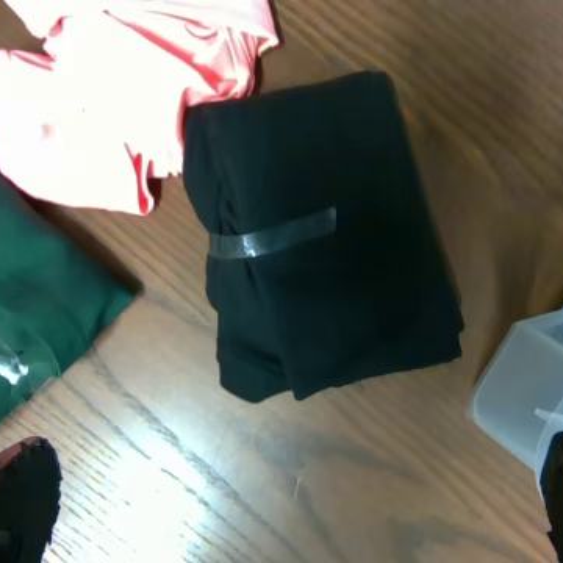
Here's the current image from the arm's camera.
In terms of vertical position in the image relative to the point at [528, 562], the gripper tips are further up.
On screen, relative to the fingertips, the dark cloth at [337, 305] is higher.
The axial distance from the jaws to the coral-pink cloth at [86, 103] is 23.9 centimetres.
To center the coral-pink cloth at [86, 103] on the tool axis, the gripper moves 11.8 centimetres to the left and 3.6 centimetres up.
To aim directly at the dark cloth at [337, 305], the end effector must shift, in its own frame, down.
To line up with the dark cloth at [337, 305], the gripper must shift right.
